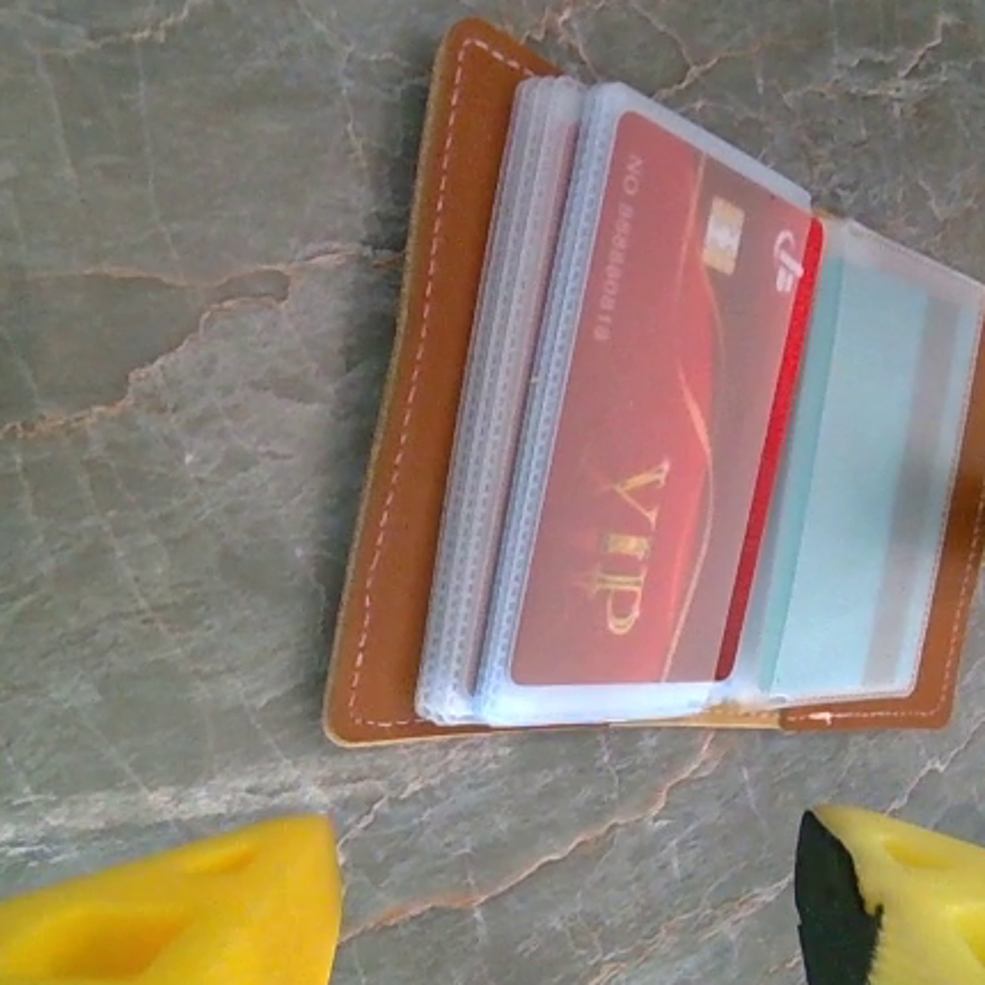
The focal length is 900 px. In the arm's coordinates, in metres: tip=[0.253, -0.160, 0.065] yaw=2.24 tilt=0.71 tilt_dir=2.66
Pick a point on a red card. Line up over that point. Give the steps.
Red card: pixel (699, 246)
Going straight down, the gripper lands at: (367, 716)
Gap right in the image ≈ 0.055 m
Gap up in the image ≈ 0.068 m
Image right, in the arm's axes = (cos(yaw), sin(yaw)) = (cos(2.24), sin(2.24)) = (-0.620, 0.784)
Image up, in the arm's axes = (-sin(yaw), cos(yaw)) = (-0.784, -0.620)
Move = gap right × image right + gap up × image up = 0.055 × (-0.620, 0.784) + 0.068 × (-0.784, -0.620) = (-0.087, 0.001) m
Target = tip + move = (0.253, -0.160) + (-0.087, 0.001) = (0.166, -0.159) m
Length of the move = √((-0.087)² + 0.001²) = 0.087 m
Already lined up (within 0.02 m)? 0.087 ≥ 0.02, so no
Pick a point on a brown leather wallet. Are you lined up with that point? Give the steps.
Brown leather wallet: pixel (482, 62)
Going straight down, the gripper lands at: (367, 716)
Gap right in the image ≈ 0.021 m
Gap up in the image ≈ 0.092 m
Image right, in the arm's axes = (cos(yaw), sin(yaw)) = (cos(2.24), sin(2.24)) = (-0.620, 0.784)
Image up, in the arm's axes = (-sin(yaw), cos(yaw)) = (-0.784, -0.620)
Move = gap right × image right + gap up × image up = 0.021 × (-0.620, 0.784) + 0.092 × (-0.784, -0.620) = (-0.085, -0.041) m
Target = tip + move = (0.253, -0.160) + (-0.085, -0.041) = (0.168, -0.201) m
Length of the move = √((-0.085)² + (-0.041)²) = 0.094 m
Lined up (within 0.02 m)? 0.094 ≥ 0.02, so no
